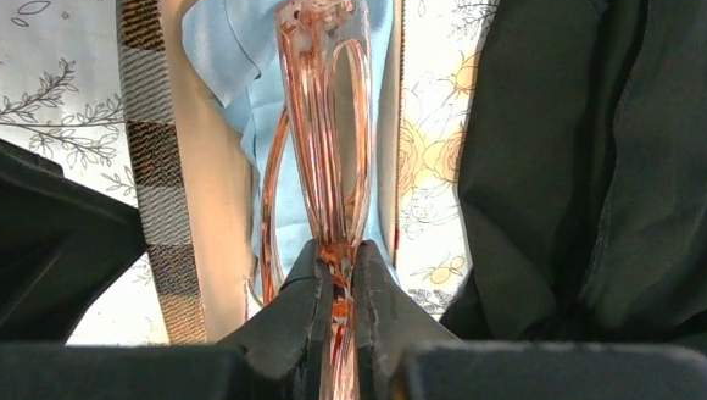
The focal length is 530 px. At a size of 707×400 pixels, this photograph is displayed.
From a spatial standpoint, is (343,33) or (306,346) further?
(343,33)

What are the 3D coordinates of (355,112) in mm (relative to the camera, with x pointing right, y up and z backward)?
(0, 18, -110)

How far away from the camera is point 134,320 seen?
8.66 inches

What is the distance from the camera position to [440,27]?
0.688 feet

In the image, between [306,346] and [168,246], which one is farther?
[168,246]

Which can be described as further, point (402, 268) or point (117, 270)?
point (402, 268)

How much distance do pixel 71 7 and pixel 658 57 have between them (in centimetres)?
23.3

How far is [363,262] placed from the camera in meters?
0.12

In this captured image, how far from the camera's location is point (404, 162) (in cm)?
23.4

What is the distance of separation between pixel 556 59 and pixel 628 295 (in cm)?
13.1

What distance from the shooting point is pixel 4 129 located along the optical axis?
0.17 m

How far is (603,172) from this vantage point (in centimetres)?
24.7

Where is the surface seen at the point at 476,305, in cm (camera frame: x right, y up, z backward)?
(6.7, -5.7, -29.1)

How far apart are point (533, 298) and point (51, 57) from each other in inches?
9.54

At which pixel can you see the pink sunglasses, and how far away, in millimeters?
(322,92), 106 millimeters

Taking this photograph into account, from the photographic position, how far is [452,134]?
23.7 centimetres

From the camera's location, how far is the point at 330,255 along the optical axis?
12.5cm

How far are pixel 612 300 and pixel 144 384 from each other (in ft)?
0.93
